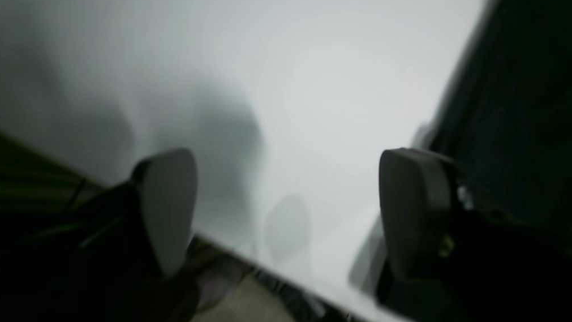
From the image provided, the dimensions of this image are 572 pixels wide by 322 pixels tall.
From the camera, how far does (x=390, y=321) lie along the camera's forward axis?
181 millimetres

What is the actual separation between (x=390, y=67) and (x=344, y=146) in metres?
0.059

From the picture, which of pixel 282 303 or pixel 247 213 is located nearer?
pixel 247 213

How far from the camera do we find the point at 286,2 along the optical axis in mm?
216

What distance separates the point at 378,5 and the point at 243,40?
0.094 meters

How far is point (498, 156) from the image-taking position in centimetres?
19.4

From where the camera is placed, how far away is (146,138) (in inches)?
8.66

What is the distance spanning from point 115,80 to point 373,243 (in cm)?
21.4

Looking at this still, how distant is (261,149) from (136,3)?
146mm

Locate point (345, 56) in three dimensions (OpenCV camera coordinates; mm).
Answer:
(40, -69, 206)

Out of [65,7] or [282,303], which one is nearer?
[65,7]

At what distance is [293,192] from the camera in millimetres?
200

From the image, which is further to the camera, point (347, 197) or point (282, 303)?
point (282, 303)

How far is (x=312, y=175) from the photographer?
0.200 meters

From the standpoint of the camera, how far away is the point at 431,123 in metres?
0.192

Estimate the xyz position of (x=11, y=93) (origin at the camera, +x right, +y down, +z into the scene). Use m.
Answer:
(-0.213, -0.053, 0.242)

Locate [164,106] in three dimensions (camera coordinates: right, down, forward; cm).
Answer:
(-8.6, -3.9, 22.1)

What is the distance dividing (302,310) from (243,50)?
79.3 cm

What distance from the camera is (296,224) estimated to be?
197 mm

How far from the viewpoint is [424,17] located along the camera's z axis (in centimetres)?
20.0

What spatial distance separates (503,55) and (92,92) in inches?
11.22
